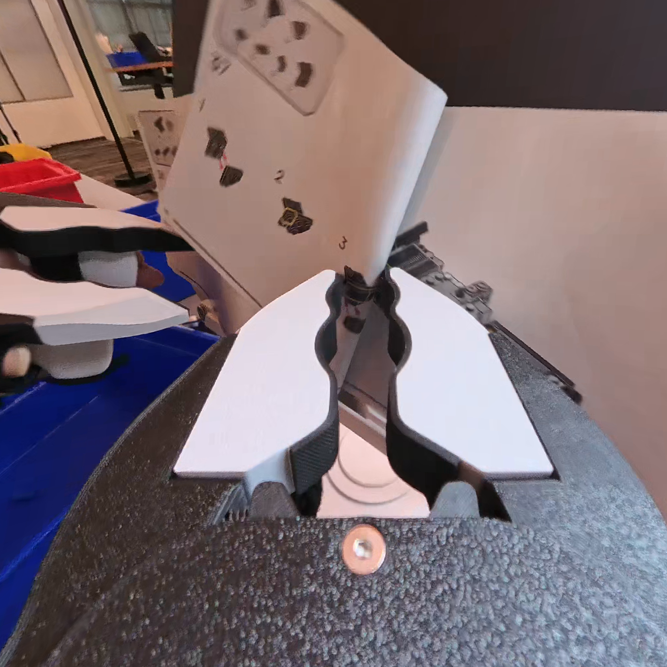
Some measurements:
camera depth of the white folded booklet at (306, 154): 14.6 cm
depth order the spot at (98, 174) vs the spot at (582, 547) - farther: the spot at (98, 174)
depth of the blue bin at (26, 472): 37.4 cm
